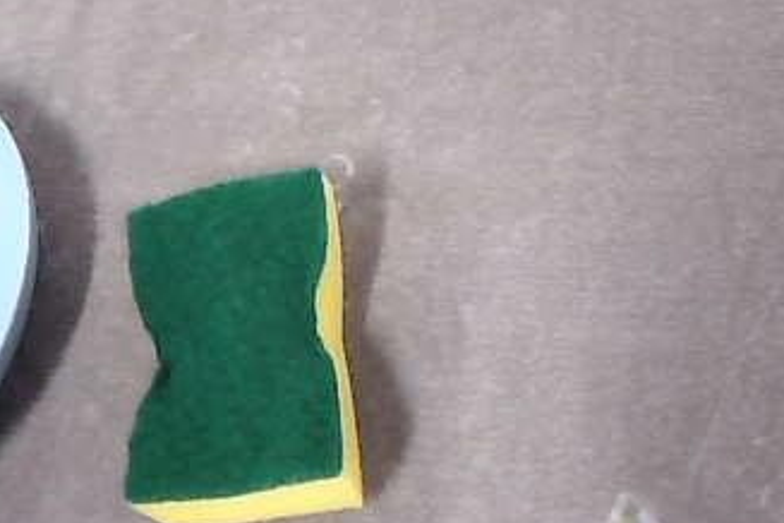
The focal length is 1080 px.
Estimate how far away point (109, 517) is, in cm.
34.5
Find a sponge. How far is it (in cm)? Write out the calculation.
Position in the image: (245, 416)
Opposite edges: (217, 186), (246, 520)
Size in pixels = √((246 - 217)² + (520 - 186)²) = 335 px
Physical size ≈ 10.2 cm
Distance = focal length · physical size / size in pixels = 1080 · 10.2 / 335 = 32.9 cm
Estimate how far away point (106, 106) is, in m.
0.413
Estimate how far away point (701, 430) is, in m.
0.285
